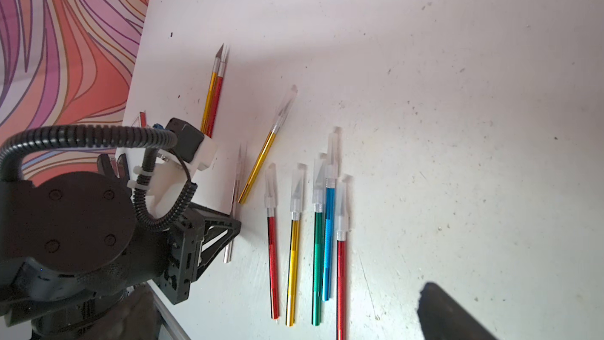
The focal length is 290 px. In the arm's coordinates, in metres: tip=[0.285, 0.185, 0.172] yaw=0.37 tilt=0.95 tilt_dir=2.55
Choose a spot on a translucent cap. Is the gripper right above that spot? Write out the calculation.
Translucent cap: pixel (284, 108)
Going straight down, the gripper lands at: (424, 256)
Error right in the picture: about -0.138 m
Error up in the picture: about 0.142 m
Picture right, in the arm's axes = (cos(yaw), sin(yaw)) = (cos(0.37), sin(0.37)) = (0.932, 0.362)
Picture up, in the arm's axes = (-sin(yaw), cos(yaw)) = (-0.362, 0.932)
Move = error right * picture right + error up * picture up = -0.138 * (0.932, 0.362) + 0.142 * (-0.362, 0.932) = (-0.180, 0.082) m
Goal = tip + move = (0.285, 0.185) + (-0.180, 0.082) = (0.105, 0.267) m
Length of the move = sqrt((-0.180)^2 + 0.082^2) = 0.198 m
Lined up (within 0.02 m)? 0.198 >= 0.02, so no
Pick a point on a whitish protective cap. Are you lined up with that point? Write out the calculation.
Whitish protective cap: pixel (273, 170)
Going straight down, the gripper lands at: (424, 256)
Error right in the picture: about -0.158 m
Error up in the picture: about 0.077 m
Picture right, in the arm's axes = (cos(yaw), sin(yaw)) = (cos(0.37), sin(0.37)) = (0.932, 0.362)
Picture up, in the arm's axes = (-sin(yaw), cos(yaw)) = (-0.362, 0.932)
Move = error right * picture right + error up * picture up = -0.158 * (0.932, 0.362) + 0.077 * (-0.362, 0.932) = (-0.175, 0.015) m
Goal = tip + move = (0.285, 0.185) + (-0.175, 0.015) = (0.110, 0.200) m
Length of the move = sqrt((-0.175)^2 + 0.015^2) = 0.176 m
Lined up (within 0.02 m)? 0.176 >= 0.02, so no
